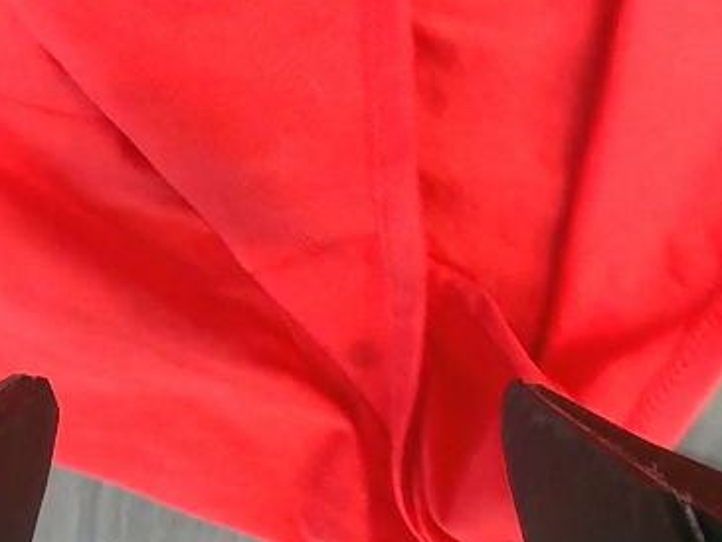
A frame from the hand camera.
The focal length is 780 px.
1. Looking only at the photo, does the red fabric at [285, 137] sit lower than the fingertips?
No.
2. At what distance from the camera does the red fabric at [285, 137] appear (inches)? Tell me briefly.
About 6.5 inches.
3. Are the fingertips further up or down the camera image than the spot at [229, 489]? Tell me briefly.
In the camera image, the fingertips appear further up.
